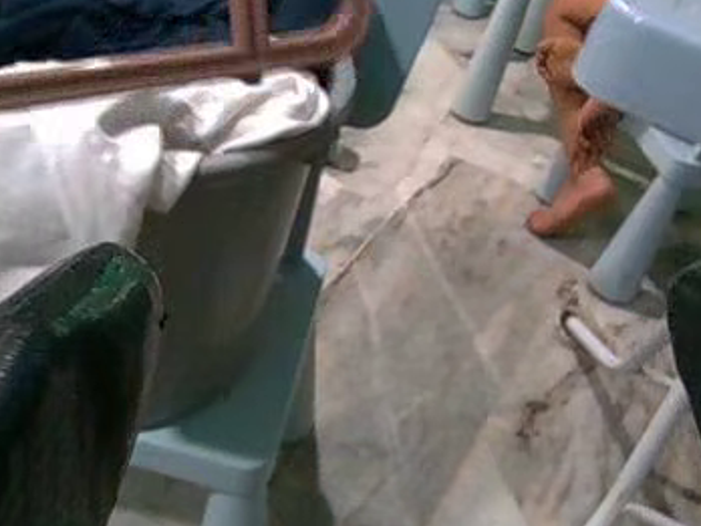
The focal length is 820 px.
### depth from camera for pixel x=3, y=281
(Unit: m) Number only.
0.460

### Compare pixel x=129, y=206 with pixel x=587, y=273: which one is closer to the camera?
pixel x=129, y=206

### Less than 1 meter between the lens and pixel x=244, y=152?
Yes.

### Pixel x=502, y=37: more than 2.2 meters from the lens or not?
No.

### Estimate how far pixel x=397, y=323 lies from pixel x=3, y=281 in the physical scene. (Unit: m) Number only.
0.838

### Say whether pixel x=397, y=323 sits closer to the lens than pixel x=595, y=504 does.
No.

